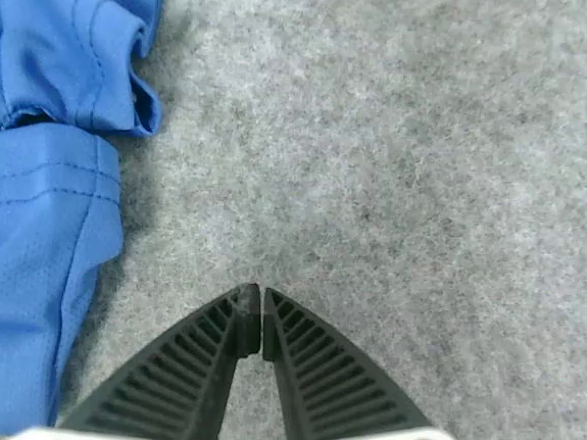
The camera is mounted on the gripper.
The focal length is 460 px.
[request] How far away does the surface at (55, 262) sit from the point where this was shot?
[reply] 5 in.
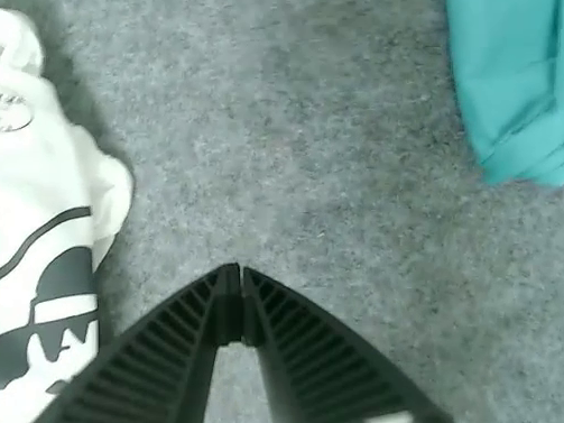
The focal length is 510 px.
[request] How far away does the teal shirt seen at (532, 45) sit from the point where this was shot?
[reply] 9 in.
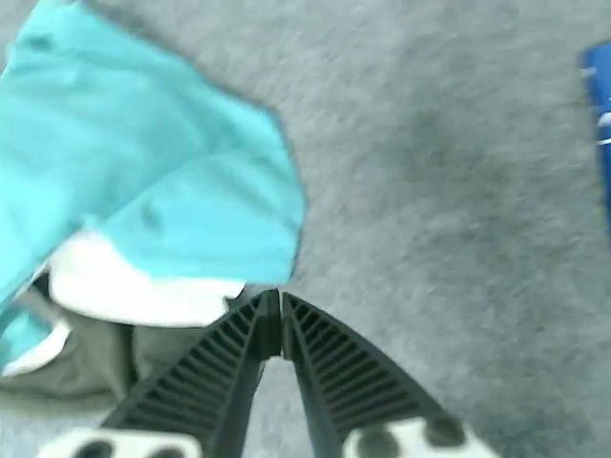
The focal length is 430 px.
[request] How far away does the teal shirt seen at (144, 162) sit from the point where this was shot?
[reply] 9 in.
